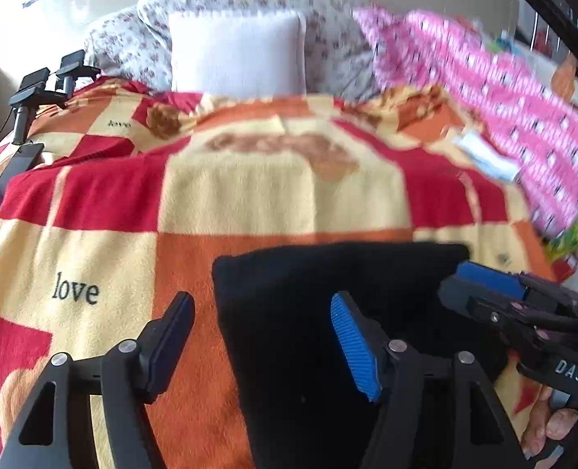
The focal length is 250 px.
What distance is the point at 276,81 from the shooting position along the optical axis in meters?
0.574

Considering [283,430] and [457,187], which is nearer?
[283,430]

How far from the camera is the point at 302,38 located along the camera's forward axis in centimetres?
58.3

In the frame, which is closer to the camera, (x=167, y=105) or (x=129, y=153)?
(x=129, y=153)

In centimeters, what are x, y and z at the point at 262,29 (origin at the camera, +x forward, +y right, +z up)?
(52.4, -5.4, 55.7)

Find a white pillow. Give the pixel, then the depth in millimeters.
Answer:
[236, 54], 526 millimeters

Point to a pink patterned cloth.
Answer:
(501,94)

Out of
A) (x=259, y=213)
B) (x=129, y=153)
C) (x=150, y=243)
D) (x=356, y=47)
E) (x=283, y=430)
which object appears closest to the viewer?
(x=283, y=430)

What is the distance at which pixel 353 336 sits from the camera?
3.51 inches

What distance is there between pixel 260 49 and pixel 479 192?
0.600 m

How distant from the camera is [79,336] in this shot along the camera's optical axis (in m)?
0.133

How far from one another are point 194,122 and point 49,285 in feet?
1.554

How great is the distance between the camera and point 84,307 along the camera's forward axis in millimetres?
147

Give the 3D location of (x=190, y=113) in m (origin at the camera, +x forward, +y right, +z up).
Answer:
(0.518, -0.227, 0.288)

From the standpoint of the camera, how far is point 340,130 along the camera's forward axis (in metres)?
0.386

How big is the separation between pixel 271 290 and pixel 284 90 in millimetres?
613

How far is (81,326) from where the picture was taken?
0.138m

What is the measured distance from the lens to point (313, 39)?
650mm

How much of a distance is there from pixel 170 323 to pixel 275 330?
0.191ft
